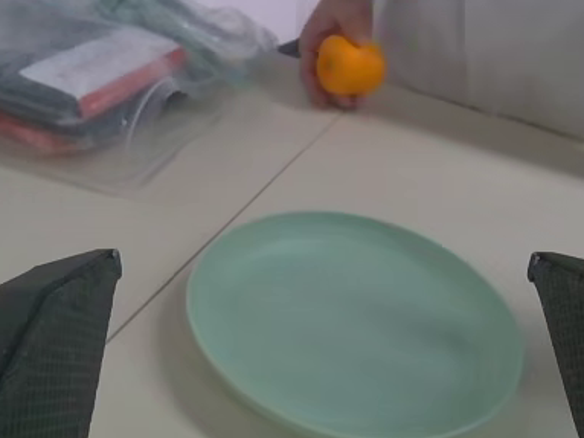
[request] In the actual world, the spot at pixel (359,38) is how far from the spot at pixel (276,92)? (in cm)
[reply] 10.9 cm.
[request] From the camera's viewpoint, is the spot at pixel (192,45) closer in than the spot at pixel (67,359)?
[reply] No.
[request] Q: distance between the spot at pixel (67,359) and the spot at pixel (192,45)? (in cm)
[reply] 59.5 cm.
[request] depth of the spot at pixel (359,38)
(in cm)
[reply] 66.4 cm.
[request] Distance of the spot at pixel (276,92) from the lens? (in cm)
[reply] 69.3 cm.
[request] What's the straight distance from the spot at pixel (374,237) over to the spot at pixel (325,80)? (in cm)
[reply] 28.6 cm.
